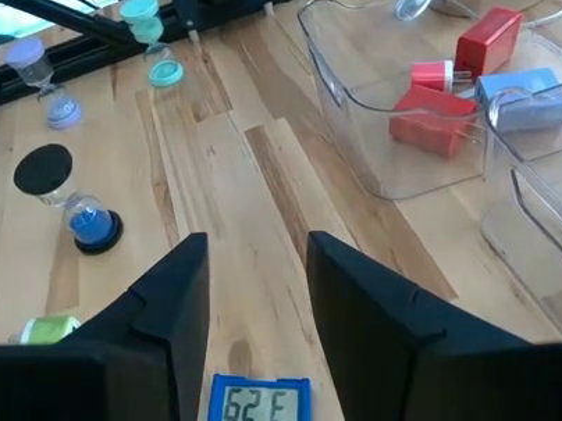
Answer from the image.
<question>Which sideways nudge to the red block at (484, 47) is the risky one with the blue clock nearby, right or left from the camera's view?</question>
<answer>left</answer>
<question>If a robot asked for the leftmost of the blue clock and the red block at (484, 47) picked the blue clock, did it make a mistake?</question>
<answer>no</answer>
